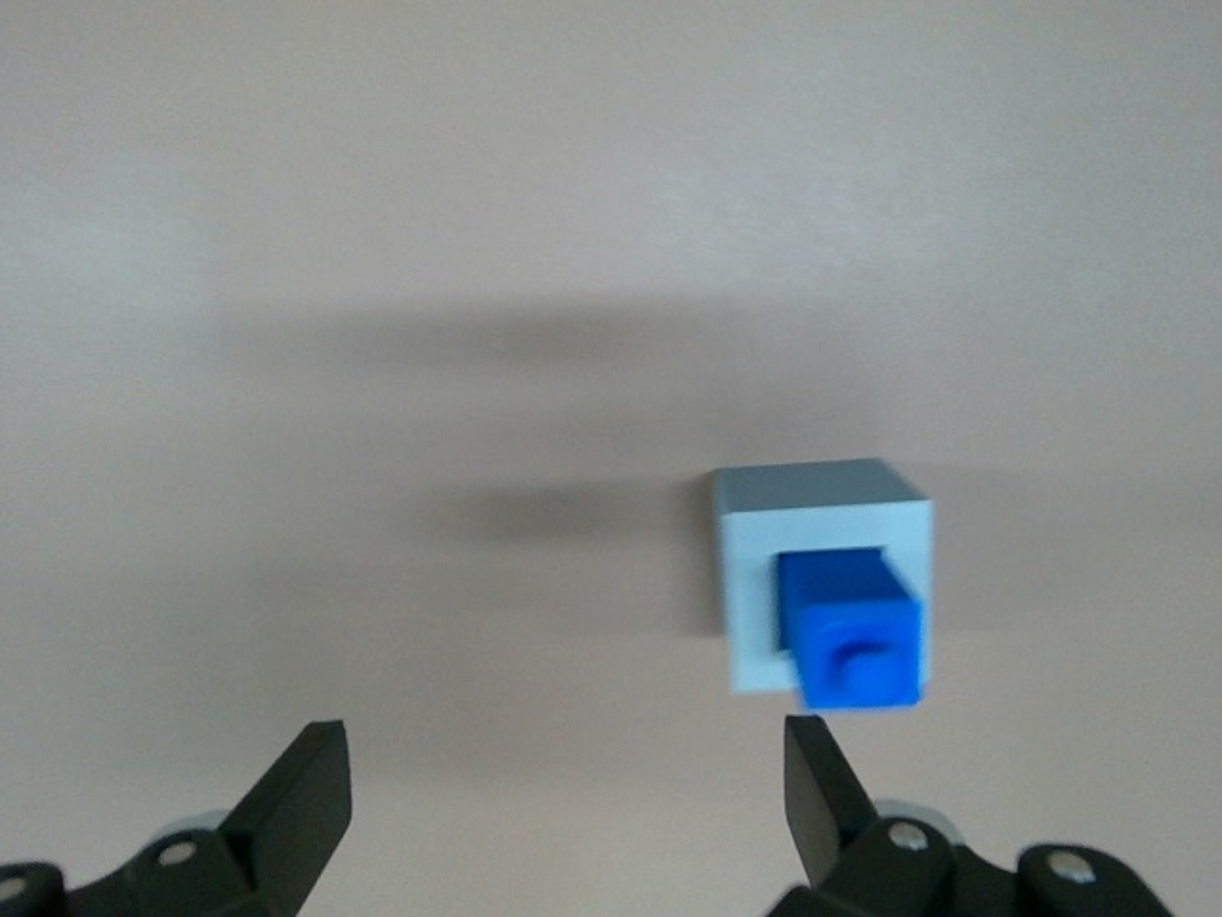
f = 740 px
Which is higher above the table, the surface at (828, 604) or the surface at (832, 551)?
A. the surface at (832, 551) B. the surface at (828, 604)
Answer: B
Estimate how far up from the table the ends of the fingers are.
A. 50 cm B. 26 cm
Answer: B
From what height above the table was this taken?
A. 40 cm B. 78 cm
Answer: A
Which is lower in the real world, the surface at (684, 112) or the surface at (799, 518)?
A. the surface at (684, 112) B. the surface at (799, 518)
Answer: A
